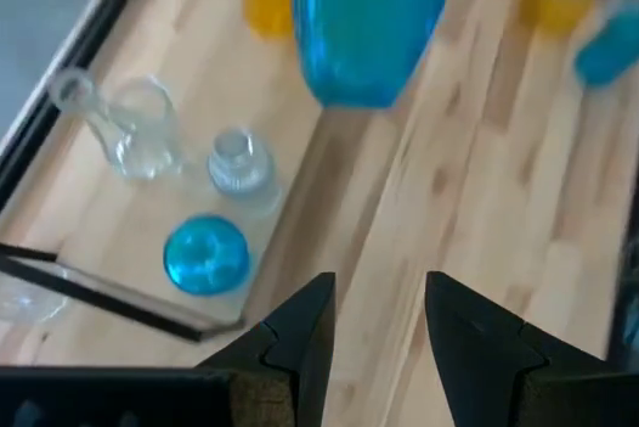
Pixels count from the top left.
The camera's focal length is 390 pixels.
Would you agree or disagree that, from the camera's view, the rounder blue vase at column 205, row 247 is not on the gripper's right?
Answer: agree
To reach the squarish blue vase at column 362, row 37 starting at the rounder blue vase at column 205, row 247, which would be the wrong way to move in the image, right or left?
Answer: left
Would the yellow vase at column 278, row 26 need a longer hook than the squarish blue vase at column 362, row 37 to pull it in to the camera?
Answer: yes
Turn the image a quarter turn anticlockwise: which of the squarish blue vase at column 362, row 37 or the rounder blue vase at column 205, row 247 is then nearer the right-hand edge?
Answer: the rounder blue vase
